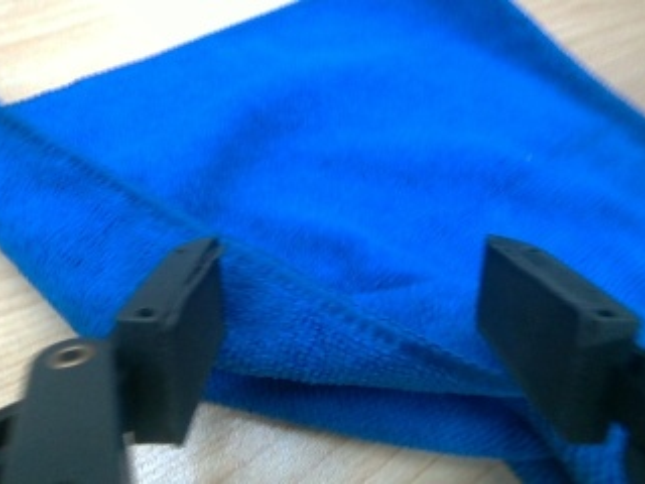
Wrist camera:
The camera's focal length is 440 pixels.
Of the two, point (176, 192) and the folded cloth located at (361, 152), which is closest to the camera? Format: JSON

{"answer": "point (176, 192)"}

How far away does point (228, 400) sit from the point where this was shot, in centimetres? Format: JSON

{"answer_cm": 11.1}

what is distance of point (474, 353) to the camera
(in centimetres) Format: JSON

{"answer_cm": 11.1}

What's the camera depth reading for point (85, 99), in centimetres? Format: JSON

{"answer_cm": 17.7}

Of point (490, 154) and point (176, 307), is the latter farther from the camera? Format: JSON

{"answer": false}

What is the distance between the camera and point (37, 257), in centimetres? Format: JSON

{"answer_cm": 11.0}

What's the length of the vector from point (85, 99) to the folded cloth located at (361, 152), in centimetres? Format: JSON

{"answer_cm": 11.7}

